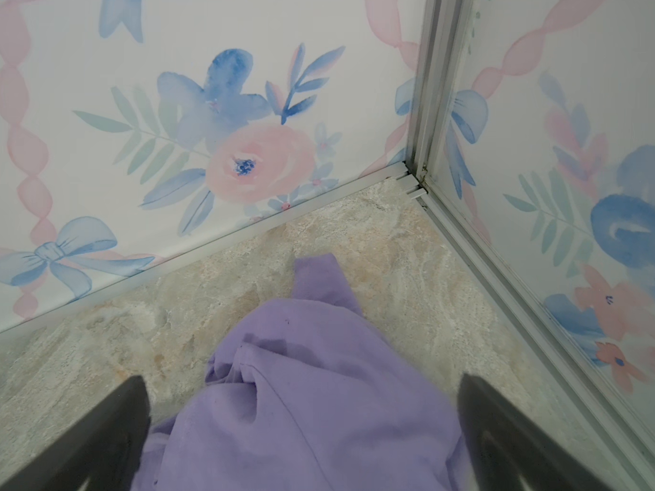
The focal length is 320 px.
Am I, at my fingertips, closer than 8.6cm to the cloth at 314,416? No.
